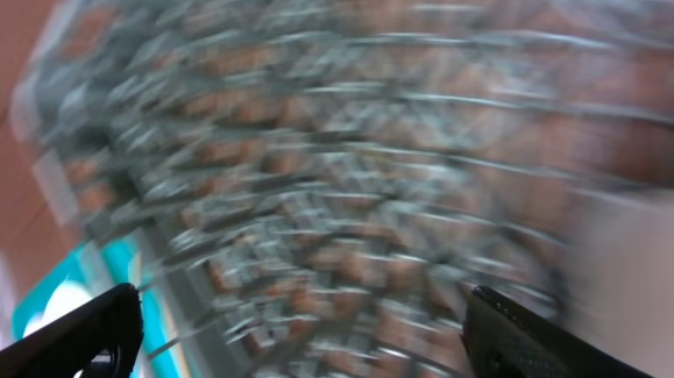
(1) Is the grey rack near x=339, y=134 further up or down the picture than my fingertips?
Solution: up
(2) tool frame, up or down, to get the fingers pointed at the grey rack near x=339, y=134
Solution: down
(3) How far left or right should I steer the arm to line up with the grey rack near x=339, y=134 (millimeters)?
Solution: right 28 millimeters
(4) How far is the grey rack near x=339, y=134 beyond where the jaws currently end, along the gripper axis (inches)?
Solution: 8.3 inches
